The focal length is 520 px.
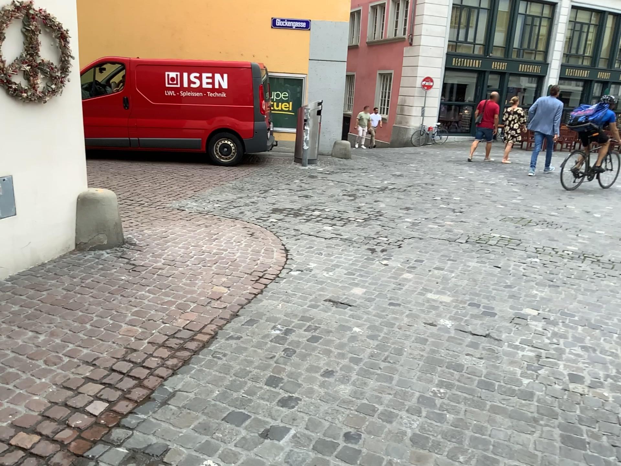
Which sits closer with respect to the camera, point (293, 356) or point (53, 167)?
point (293, 356)

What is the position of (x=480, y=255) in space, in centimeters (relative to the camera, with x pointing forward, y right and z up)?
(484, 164, -20)

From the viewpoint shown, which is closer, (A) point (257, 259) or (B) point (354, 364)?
(B) point (354, 364)

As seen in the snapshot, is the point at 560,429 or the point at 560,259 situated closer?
the point at 560,429

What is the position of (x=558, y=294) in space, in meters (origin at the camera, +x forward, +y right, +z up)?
(3.95, 1.94, -0.46)

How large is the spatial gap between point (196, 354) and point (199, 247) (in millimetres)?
1870

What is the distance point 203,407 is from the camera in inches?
96.1

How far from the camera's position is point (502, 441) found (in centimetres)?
223

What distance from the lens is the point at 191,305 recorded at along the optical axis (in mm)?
3543

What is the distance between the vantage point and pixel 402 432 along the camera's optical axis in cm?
229

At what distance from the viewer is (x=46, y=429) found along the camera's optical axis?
2240 mm

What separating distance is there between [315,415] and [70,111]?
3186 mm

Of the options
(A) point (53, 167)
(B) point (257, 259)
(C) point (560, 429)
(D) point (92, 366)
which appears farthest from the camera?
(B) point (257, 259)

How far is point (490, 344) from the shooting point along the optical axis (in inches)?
122

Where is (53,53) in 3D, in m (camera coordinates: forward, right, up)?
(3.88, -1.90, 1.35)

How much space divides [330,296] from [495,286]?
1333 mm

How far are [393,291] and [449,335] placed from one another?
2.52 ft

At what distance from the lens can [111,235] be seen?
14.7 feet

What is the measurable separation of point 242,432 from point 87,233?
277 cm

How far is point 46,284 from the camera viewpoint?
3682 mm

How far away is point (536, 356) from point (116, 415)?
2.28 metres

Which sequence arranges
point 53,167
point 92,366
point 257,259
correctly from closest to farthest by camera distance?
1. point 92,366
2. point 53,167
3. point 257,259

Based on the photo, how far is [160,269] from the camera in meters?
4.12
